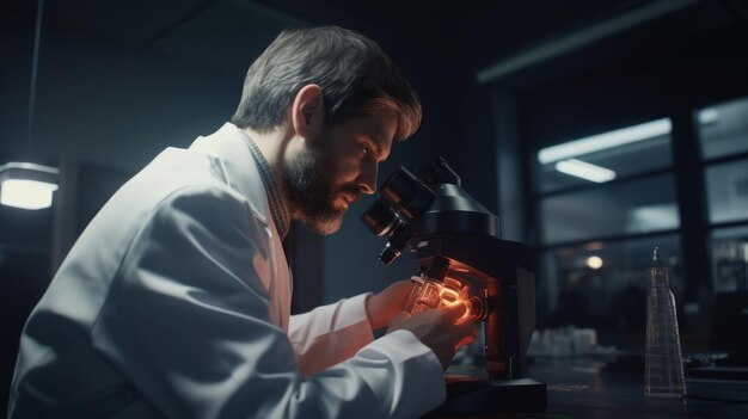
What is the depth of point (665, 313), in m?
1.02
